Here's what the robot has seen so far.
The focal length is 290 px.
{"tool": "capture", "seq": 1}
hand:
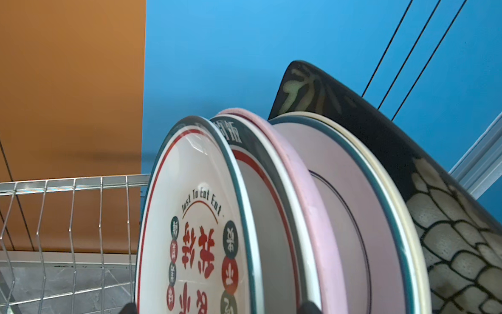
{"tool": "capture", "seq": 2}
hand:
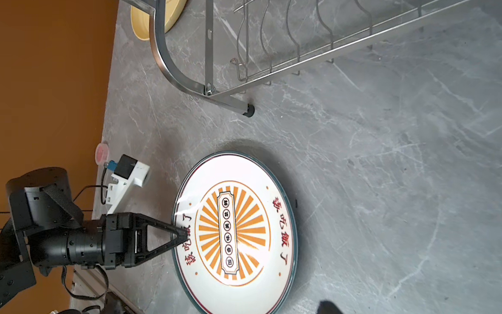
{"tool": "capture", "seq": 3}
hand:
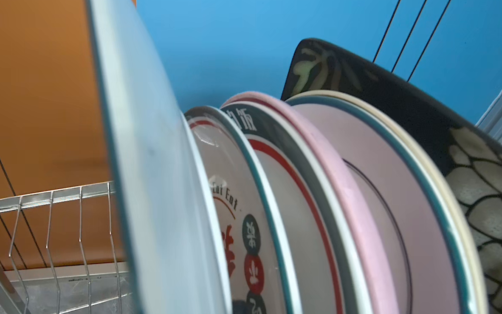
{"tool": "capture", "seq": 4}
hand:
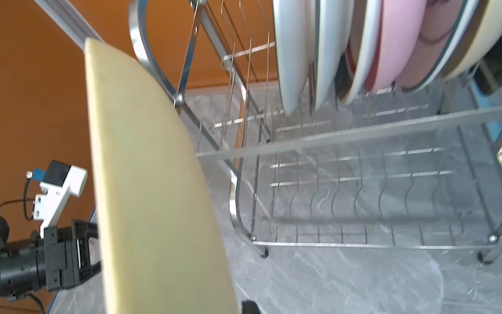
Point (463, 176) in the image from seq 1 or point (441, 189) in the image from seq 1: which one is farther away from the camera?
point (463, 176) in the image from seq 1
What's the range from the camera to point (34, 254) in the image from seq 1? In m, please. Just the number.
0.519
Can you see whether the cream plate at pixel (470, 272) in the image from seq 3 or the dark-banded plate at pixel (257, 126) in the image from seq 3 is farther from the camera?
dark-banded plate
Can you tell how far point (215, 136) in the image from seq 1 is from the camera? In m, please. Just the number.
0.150
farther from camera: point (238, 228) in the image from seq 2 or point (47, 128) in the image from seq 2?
point (47, 128) in the image from seq 2
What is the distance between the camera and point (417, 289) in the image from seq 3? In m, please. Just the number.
0.135
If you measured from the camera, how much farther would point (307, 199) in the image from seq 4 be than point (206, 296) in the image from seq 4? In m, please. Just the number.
0.476
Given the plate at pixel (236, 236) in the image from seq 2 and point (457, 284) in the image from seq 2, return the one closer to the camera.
point (457, 284) in the image from seq 2
